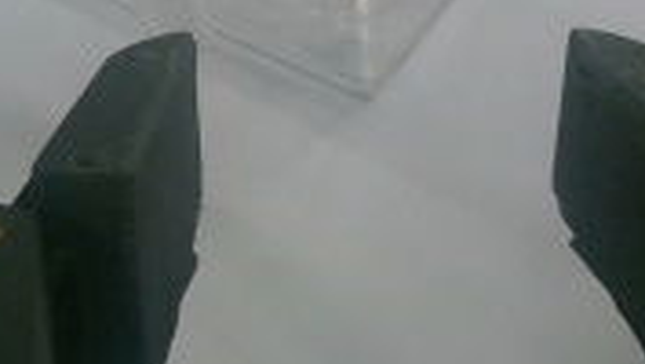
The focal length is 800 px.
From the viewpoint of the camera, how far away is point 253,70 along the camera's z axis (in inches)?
9.75

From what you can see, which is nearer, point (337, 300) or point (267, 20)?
point (337, 300)

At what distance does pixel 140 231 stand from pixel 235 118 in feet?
0.530

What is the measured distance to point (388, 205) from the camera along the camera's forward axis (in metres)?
0.217

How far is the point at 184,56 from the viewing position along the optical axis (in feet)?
0.325

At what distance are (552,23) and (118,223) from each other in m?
0.208

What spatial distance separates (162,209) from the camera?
0.276ft

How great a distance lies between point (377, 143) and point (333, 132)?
0.013 meters

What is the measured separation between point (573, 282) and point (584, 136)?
113mm

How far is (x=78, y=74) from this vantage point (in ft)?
0.822

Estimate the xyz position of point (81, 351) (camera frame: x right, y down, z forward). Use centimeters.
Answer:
(-2.4, 1.7, 8.0)

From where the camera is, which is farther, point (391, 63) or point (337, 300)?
point (391, 63)

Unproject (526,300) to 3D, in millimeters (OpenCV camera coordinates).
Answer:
(50, 29, 199)

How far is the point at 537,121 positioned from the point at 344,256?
0.233 ft

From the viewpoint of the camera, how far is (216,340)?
19.8cm

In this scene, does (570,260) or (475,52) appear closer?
(570,260)

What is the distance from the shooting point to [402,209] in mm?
216

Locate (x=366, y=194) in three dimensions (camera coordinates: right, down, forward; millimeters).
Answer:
(12, 3, 219)

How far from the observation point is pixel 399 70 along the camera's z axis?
24.4 cm

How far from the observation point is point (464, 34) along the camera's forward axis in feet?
0.827

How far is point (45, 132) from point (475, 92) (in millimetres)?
130
